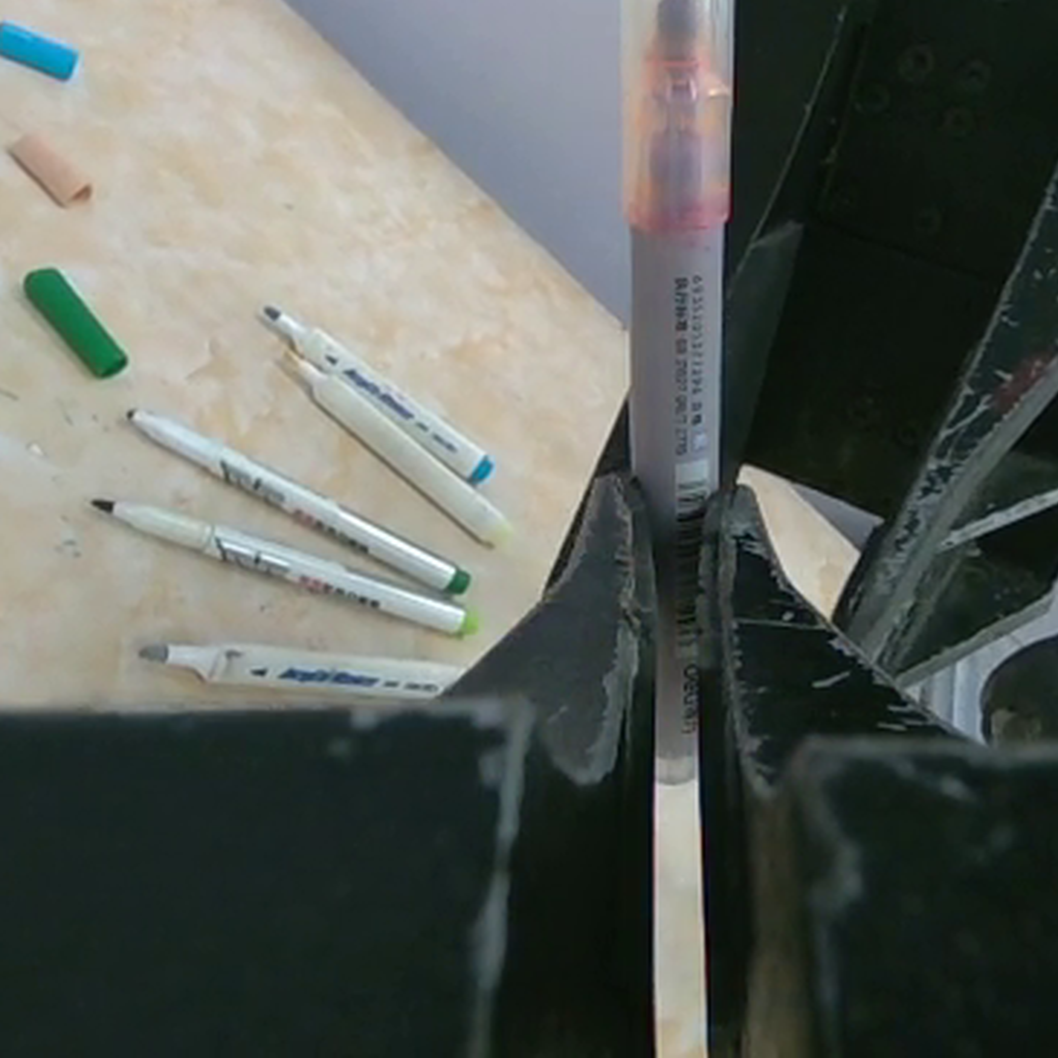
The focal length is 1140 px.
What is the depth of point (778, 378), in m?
0.209
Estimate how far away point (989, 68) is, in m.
0.180
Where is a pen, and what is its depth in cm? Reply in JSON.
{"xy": [221, 462], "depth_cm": 37.6}
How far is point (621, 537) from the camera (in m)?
0.120
